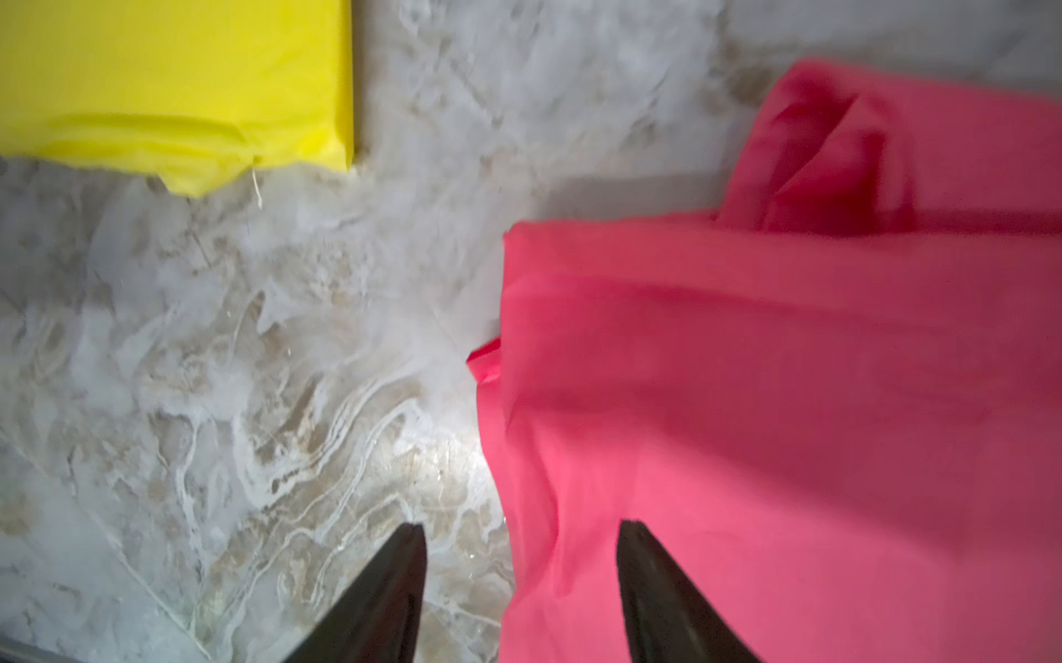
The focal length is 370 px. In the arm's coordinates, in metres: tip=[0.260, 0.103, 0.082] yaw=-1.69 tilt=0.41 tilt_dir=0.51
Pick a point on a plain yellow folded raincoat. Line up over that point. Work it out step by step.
Plain yellow folded raincoat: at (172, 74)
Going straight down, the gripper lands at: (552, 470)
Error right in the picture ≈ -0.175 m
Error up in the picture ≈ 0.144 m
Picture right, in the arm's axes = (cos(yaw), sin(yaw)) = (cos(-1.69), sin(-1.69)) = (-0.119, -0.993)
Picture up, in the arm's axes = (-sin(yaw), cos(yaw)) = (0.993, -0.119)
Move = error right × picture right + error up × picture up = -0.175 × (-0.119, -0.993) + 0.144 × (0.993, -0.119) = (0.164, 0.157) m
Target = tip + move = (0.260, 0.103) + (0.164, 0.157) = (0.424, 0.260) m
Length of the move = √(0.164² + 0.157²) = 0.227 m
Lined up to begin with (within 0.02 m)? 0.227 ≥ 0.02, so no
